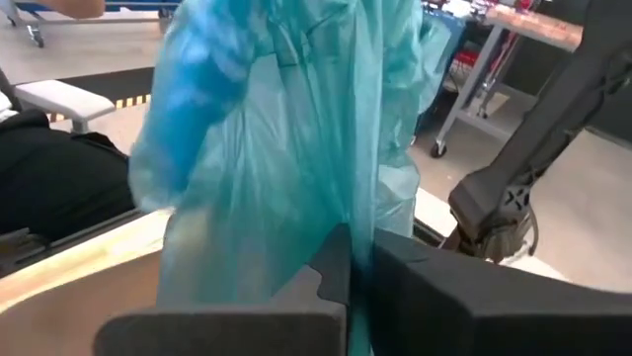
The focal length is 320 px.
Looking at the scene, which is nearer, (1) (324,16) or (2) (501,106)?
(1) (324,16)

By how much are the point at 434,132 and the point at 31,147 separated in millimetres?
2594

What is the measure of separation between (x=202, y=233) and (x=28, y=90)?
2.719ft

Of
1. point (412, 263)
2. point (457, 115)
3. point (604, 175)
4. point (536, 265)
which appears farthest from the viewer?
point (604, 175)

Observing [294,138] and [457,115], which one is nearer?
[294,138]

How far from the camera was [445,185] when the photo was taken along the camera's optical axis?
208.2cm

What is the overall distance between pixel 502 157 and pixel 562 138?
59mm

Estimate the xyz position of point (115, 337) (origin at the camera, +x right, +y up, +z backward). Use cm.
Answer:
(-2.3, -1.8, -3.6)

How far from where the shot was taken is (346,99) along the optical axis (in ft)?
0.34

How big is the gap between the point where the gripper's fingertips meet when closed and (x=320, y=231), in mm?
10

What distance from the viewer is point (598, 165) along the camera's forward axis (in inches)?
113.90

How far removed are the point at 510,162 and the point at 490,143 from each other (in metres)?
2.71

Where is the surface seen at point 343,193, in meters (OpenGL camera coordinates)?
(0.009, -0.004, -0.107)

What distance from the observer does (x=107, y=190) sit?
1.841 feet

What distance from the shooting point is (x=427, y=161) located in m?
2.28

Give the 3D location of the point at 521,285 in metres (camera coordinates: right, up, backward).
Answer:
(0.033, -0.017, -0.051)

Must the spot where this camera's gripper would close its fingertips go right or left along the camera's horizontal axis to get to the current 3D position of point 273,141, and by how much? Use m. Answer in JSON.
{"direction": "left", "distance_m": 0.026}

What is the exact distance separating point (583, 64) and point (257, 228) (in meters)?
0.35

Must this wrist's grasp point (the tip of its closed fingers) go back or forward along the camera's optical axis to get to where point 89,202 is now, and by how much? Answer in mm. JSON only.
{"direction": "forward", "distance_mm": 434}

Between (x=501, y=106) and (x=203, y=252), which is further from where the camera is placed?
(x=501, y=106)

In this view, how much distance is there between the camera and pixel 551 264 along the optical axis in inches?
67.63

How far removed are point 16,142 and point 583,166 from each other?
3.65m

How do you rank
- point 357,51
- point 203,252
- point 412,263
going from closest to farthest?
1. point 412,263
2. point 357,51
3. point 203,252

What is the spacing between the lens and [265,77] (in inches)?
4.42

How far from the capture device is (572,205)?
2250 mm

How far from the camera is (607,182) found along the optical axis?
265.4 centimetres

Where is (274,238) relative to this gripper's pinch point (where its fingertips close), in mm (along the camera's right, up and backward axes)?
(-26, -2, -5)
